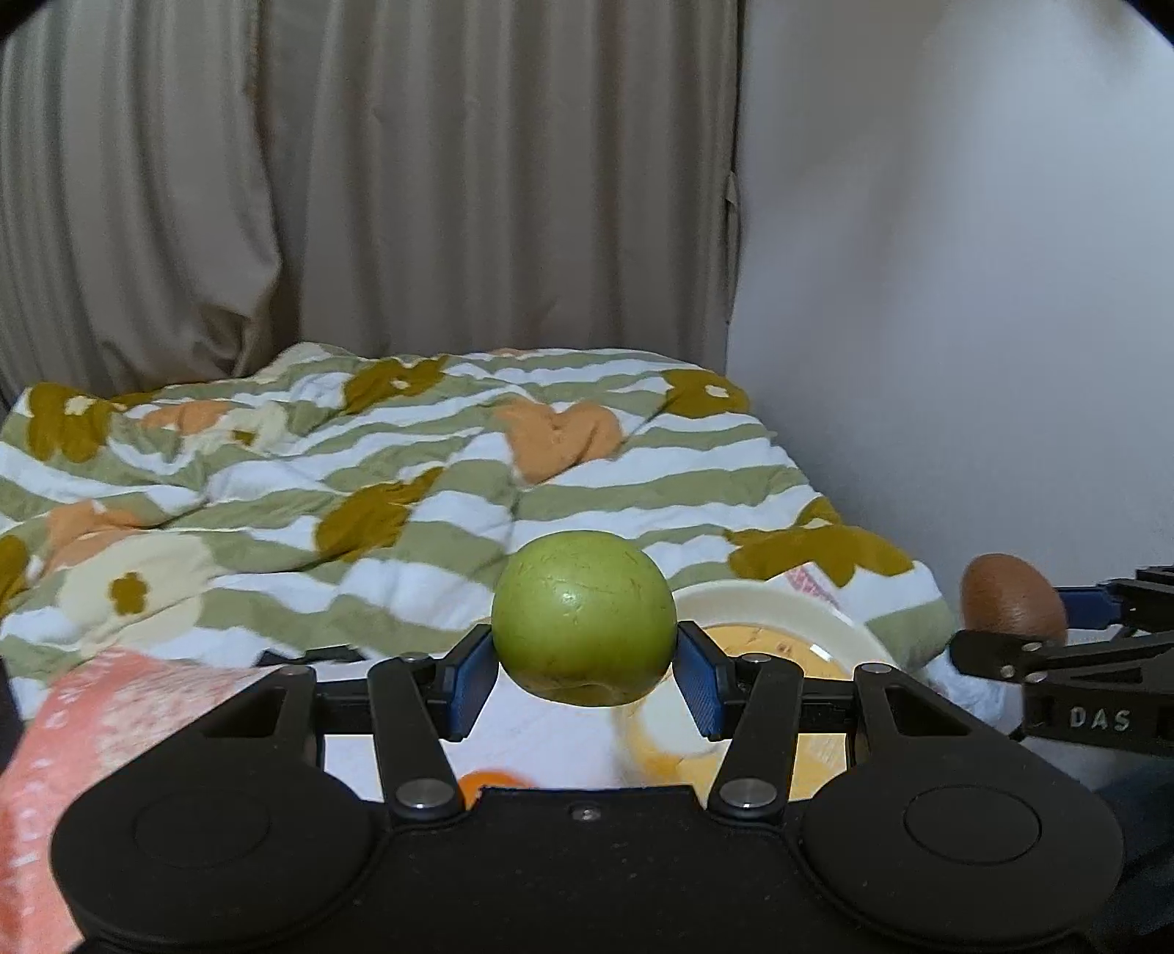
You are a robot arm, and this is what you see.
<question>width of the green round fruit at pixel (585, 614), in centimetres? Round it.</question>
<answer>5 cm</answer>
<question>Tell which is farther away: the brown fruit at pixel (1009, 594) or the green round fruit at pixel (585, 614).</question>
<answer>the brown fruit</answer>
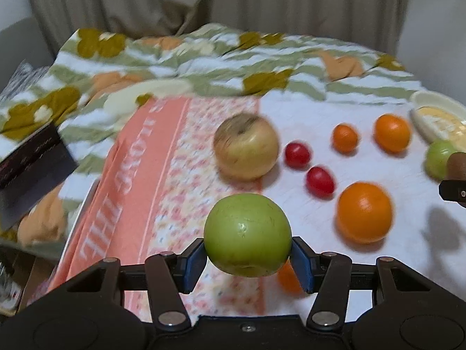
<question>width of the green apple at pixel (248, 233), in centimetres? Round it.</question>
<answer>5 cm</answer>
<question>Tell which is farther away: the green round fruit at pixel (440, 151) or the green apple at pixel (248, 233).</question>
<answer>the green round fruit</answer>
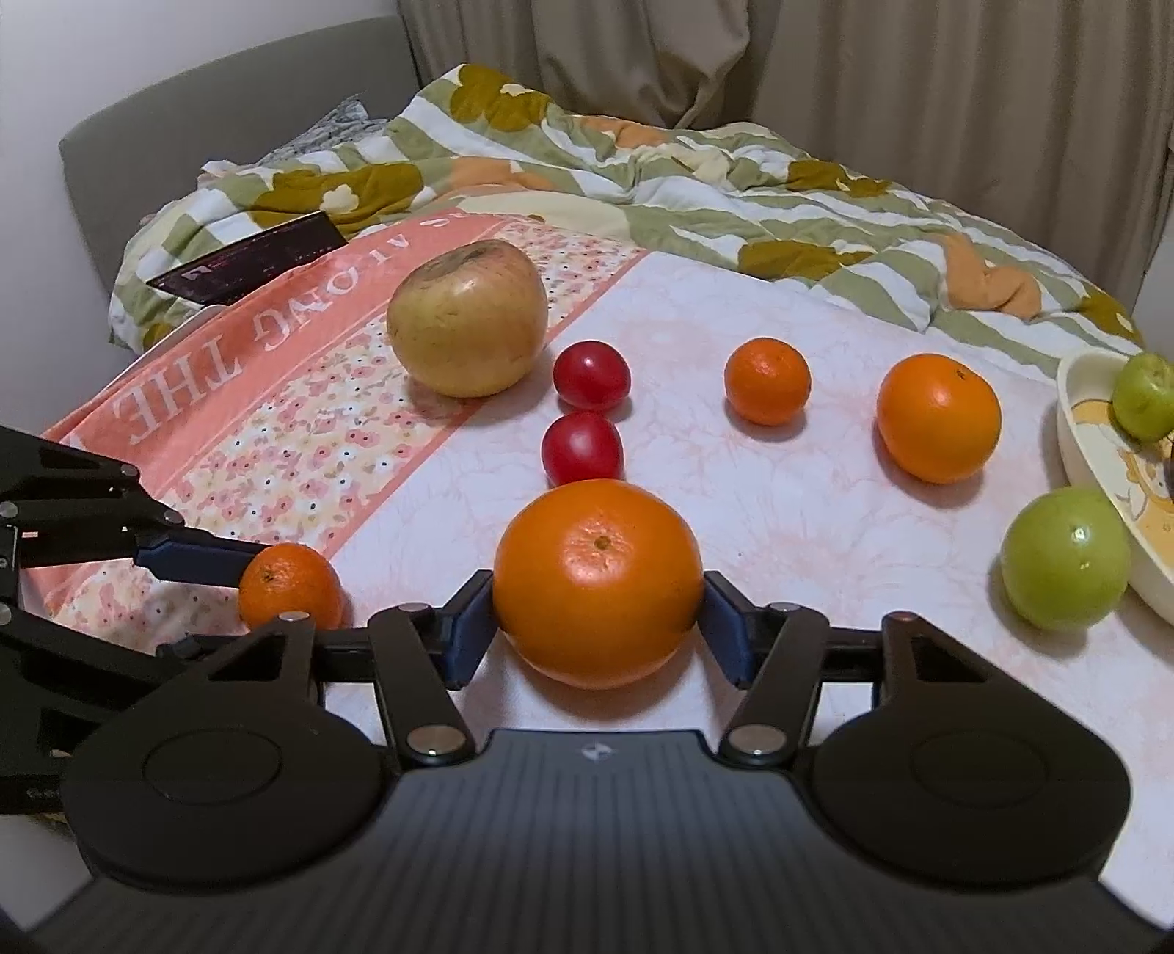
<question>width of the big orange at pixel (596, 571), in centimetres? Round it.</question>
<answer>5 cm</answer>
